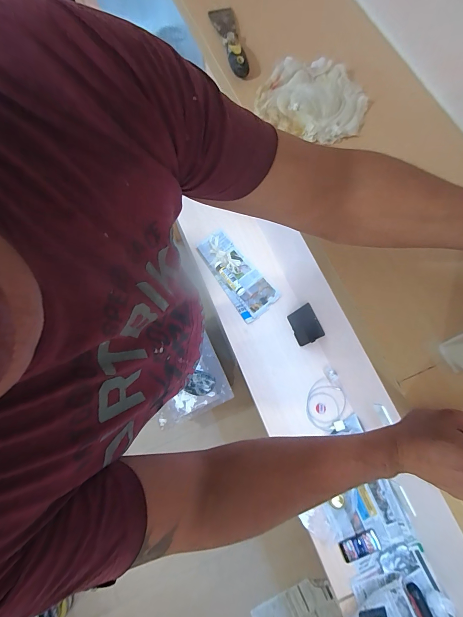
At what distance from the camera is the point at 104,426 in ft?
0.793

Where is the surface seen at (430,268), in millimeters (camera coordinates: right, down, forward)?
(291, -59, 425)

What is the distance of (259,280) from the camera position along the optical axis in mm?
1499

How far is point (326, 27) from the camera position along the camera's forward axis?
0.614m

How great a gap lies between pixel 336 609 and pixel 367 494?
0.978 meters

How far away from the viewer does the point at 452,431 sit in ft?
1.065

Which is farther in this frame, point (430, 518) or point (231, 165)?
point (430, 518)

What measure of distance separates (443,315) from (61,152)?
48.4 centimetres

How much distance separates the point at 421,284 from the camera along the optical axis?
42.2 centimetres

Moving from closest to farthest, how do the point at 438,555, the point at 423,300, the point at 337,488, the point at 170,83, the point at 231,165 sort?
the point at 170,83 < the point at 231,165 < the point at 337,488 < the point at 423,300 < the point at 438,555

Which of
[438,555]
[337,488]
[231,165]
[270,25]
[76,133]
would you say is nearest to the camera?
[76,133]

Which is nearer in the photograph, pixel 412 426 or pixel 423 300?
pixel 412 426

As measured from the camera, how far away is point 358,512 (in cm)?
118.2

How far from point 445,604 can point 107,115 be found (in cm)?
170.7

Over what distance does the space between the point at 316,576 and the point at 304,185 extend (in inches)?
87.68

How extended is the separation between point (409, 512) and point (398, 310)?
116.4cm

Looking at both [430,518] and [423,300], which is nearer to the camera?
[423,300]

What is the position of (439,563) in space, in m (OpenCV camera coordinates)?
(0.779, 0.955, 1.090)

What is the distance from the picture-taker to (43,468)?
0.189 meters

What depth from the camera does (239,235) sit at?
1.480 metres

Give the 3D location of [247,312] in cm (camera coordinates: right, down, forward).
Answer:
(7.9, 1.8, 144.2)

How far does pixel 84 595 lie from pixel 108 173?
2.228m

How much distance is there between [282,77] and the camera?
50.5 cm
